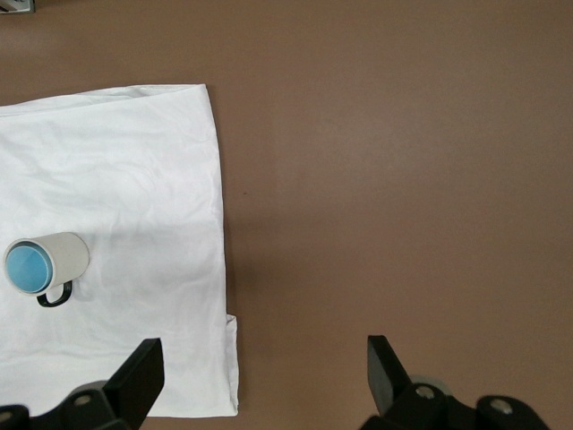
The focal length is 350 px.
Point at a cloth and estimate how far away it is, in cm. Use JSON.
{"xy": [114, 166], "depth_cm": 60.8}
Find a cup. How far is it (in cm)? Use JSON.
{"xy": [40, 263], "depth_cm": 53.7}
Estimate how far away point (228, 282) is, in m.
0.63
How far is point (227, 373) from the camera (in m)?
0.63
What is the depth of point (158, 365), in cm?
14.6
